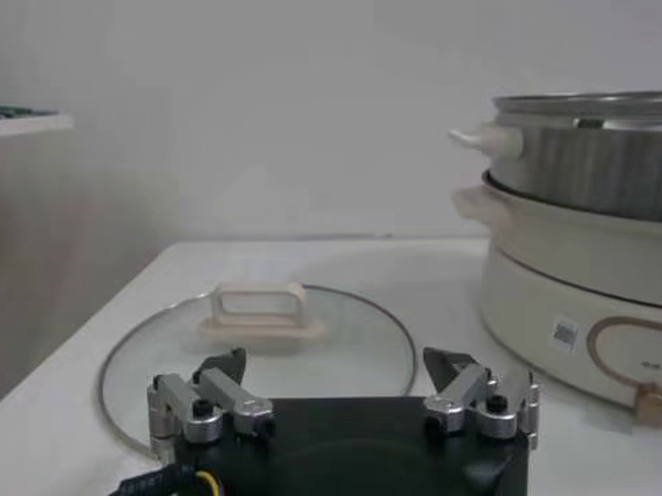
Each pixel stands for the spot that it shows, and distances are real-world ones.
est. distance point (19, 38) to point (305, 128): 0.457 meters
nearer to lens (point (572, 330) / point (305, 128)): point (572, 330)
measured depth of point (525, 220): 0.361 meters
distance from camera to point (523, 124): 0.351 meters
depth reading for point (356, 85): 0.658 meters
depth to point (19, 38): 0.652 meters
point (197, 267) ↔ point (523, 124) distance: 0.458 meters
point (197, 267) camera depth: 0.629 meters
